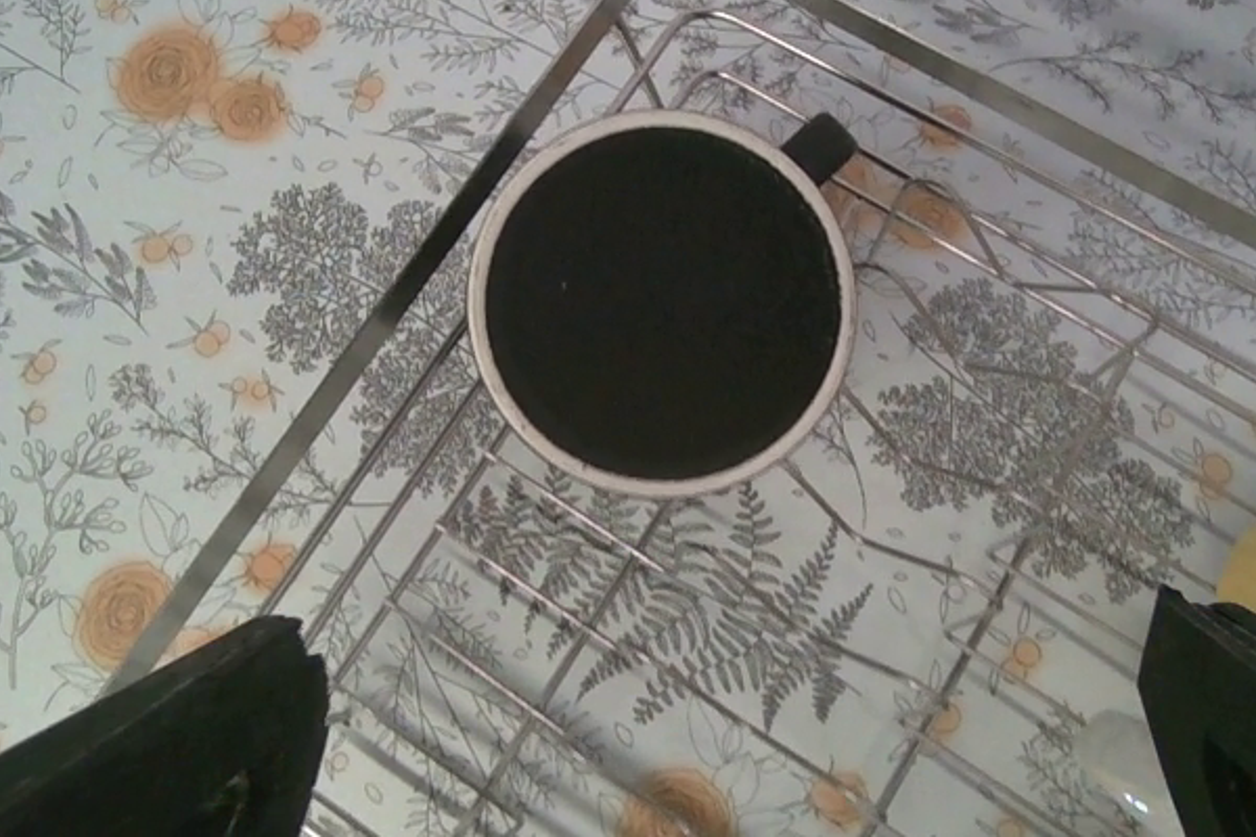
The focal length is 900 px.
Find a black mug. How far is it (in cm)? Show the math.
Position in the image: (664, 260)
Edges: (659, 497), (663, 112)
Size in the image = √((663 − 659)² + (497 − 112)²) = 385 px
Real size ≈ 8.1 cm
Depth = focal length × real size / size in the image = 900 × 8.1 / 385 = 18.9 cm
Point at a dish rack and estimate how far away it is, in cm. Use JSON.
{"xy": [811, 653], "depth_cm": 31.7}
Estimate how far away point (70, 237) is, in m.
0.362
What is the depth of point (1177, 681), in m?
0.096
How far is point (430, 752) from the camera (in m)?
0.314
